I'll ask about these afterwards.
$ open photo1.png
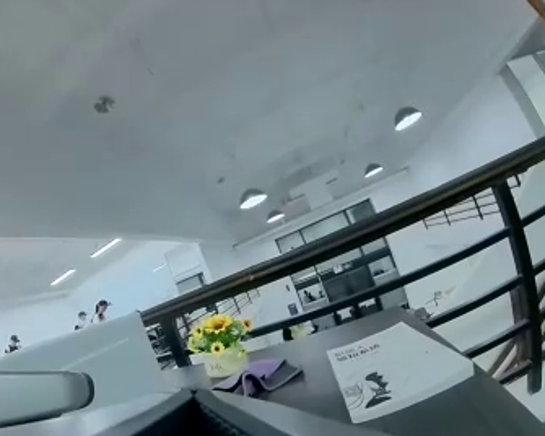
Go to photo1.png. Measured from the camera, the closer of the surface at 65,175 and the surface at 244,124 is the surface at 65,175.
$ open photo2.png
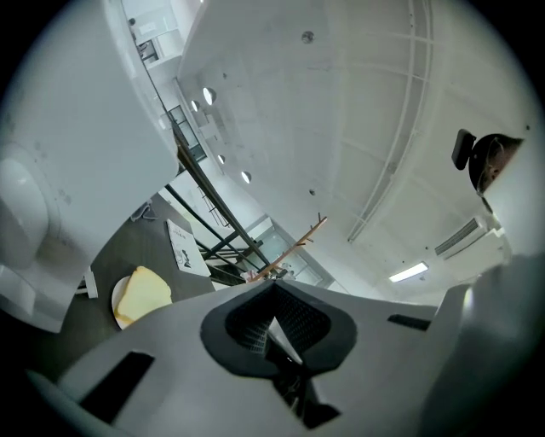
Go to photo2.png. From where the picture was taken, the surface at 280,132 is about three hundred thirty-one centimetres away.
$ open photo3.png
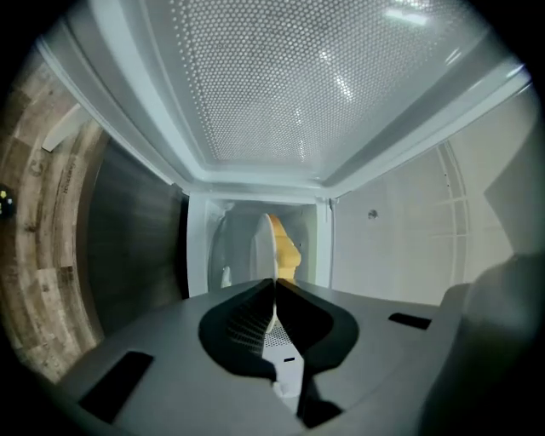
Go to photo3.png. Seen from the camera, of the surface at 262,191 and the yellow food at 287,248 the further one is the surface at 262,191.
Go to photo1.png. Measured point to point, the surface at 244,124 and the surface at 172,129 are one hundred eighteen centimetres apart.
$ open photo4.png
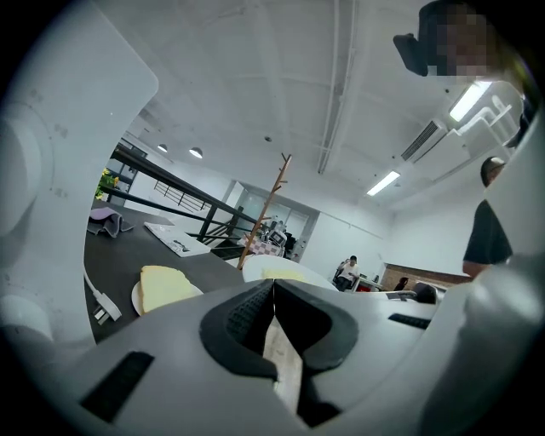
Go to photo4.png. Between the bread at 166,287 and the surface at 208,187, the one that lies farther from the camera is the surface at 208,187.
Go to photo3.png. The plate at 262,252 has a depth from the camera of twelve centimetres.
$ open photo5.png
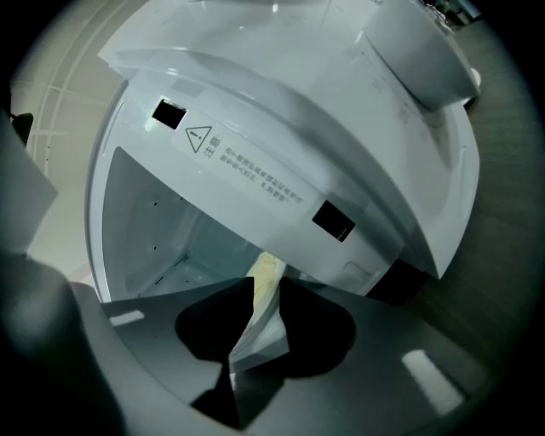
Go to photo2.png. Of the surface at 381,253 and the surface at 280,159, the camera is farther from the surface at 280,159.
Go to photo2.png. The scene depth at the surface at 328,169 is three hundred five centimetres.
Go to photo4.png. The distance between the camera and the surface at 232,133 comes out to three hundred seventy-eight centimetres.
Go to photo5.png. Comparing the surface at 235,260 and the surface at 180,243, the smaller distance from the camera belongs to the surface at 180,243.
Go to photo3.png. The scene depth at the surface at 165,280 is fourteen centimetres.
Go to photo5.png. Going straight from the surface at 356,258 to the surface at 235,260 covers thirty-three centimetres.
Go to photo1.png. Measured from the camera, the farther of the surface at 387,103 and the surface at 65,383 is the surface at 387,103.
